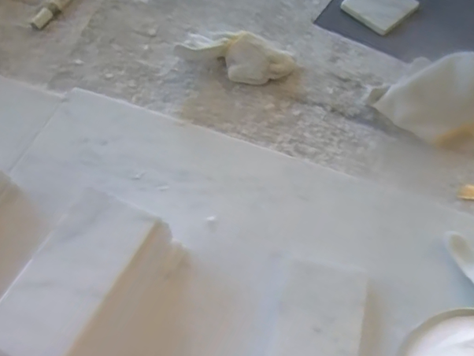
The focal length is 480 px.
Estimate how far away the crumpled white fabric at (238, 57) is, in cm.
58.7
